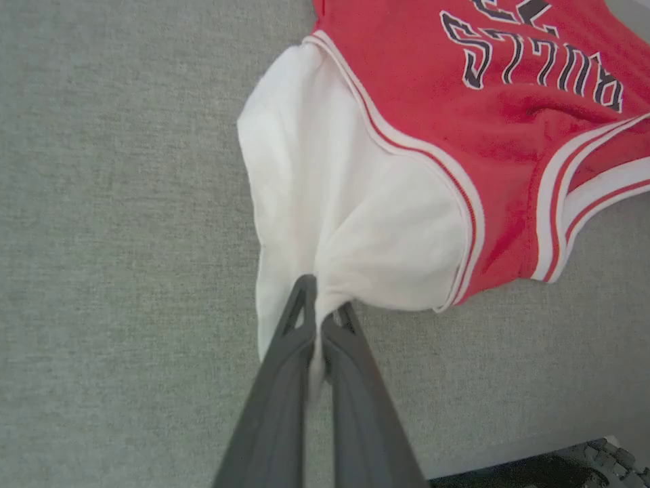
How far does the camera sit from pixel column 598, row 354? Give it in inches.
8.2 inches
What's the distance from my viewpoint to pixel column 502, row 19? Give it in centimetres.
22.6 centimetres
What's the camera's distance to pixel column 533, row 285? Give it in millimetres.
197 millimetres
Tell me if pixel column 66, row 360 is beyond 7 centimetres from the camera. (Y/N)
Y
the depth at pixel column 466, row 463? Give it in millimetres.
176 millimetres
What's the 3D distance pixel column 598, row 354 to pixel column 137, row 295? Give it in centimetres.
26.6 centimetres
